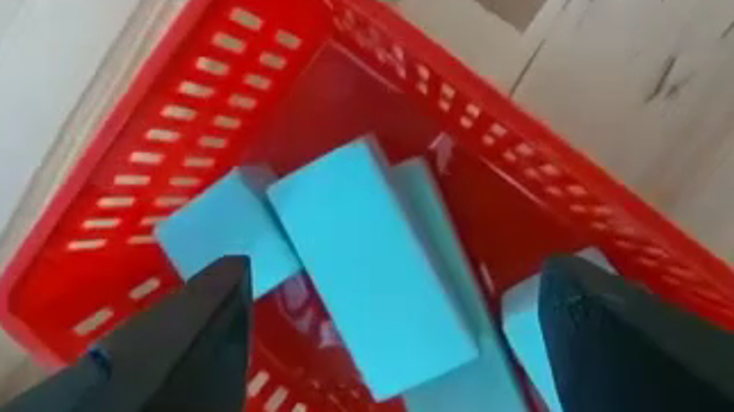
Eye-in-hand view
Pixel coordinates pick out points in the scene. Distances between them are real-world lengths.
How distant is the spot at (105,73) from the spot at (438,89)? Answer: About 107 millimeters
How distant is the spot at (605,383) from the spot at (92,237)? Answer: About 136 millimeters
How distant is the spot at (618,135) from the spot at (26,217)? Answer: About 181 millimeters
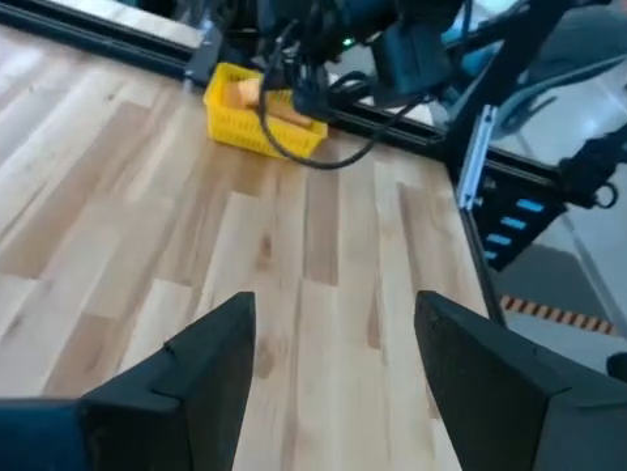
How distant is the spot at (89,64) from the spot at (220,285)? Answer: About 394 millimeters
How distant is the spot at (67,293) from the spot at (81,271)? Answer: About 24 millimeters
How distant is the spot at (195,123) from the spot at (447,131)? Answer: About 415 millimeters
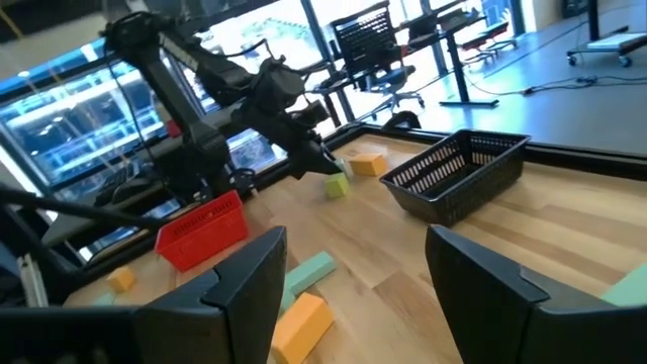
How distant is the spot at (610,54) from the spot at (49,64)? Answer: About 5173 millimeters
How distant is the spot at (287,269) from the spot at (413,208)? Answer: About 183 millimeters
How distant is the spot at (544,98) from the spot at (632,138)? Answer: About 1064 millimeters
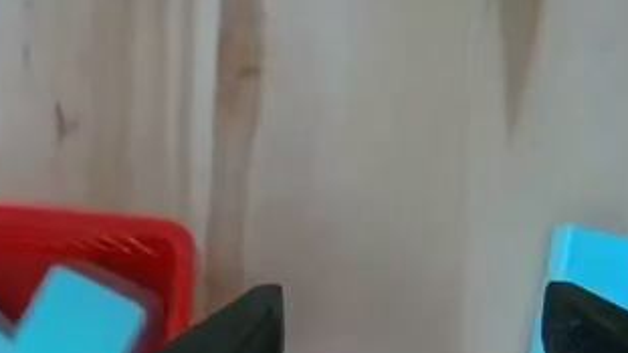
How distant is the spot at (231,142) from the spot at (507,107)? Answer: About 99 millimeters
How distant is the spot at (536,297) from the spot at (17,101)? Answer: About 191 millimeters
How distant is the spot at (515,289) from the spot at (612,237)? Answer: About 38 millimeters
